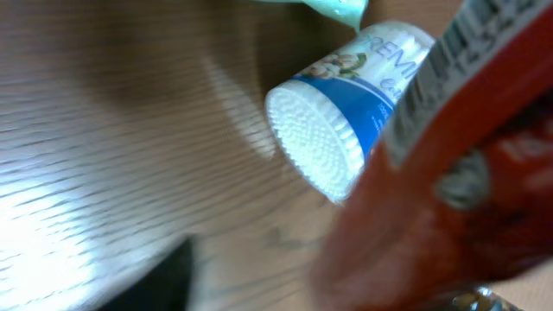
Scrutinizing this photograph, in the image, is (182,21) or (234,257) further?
(234,257)

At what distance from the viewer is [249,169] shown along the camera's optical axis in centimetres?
19.5

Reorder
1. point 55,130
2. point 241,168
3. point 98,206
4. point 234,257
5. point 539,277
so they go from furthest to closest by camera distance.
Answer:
point 539,277, point 234,257, point 241,168, point 98,206, point 55,130

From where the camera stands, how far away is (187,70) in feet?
0.500

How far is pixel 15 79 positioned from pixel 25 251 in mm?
83

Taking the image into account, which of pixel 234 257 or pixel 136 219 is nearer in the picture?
pixel 136 219

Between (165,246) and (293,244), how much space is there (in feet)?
0.363

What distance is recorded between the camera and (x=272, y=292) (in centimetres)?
24.9

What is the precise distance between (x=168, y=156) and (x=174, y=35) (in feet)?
0.215

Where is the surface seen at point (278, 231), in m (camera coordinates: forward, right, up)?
(0.229, 0.004, -0.063)

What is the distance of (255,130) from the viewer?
188 millimetres

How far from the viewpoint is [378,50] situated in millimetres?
149

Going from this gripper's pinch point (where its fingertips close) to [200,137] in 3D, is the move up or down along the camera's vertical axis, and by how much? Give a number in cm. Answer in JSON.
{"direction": "up", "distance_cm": 4.5}

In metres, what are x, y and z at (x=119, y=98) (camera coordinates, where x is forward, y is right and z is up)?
(0.139, -0.077, 0.027)

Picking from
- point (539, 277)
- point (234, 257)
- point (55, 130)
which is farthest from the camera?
point (539, 277)

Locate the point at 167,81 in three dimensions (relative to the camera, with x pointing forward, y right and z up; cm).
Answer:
(14.8, -5.7, 3.8)

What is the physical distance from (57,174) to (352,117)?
0.472ft

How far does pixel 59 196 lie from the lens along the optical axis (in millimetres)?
137

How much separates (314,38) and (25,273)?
0.696ft

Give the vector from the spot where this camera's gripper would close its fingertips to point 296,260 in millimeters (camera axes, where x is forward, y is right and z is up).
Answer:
(159, 21, -62)

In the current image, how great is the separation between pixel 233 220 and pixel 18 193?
119 mm

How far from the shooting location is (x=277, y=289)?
0.826 ft

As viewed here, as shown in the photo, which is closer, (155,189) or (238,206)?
(155,189)

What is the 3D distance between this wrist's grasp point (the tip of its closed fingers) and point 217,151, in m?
0.097

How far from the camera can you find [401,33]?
0.155 metres

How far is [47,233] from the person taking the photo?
0.140 m

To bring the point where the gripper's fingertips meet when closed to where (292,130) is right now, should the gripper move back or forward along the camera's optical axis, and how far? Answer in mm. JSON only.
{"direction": "forward", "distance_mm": 73}
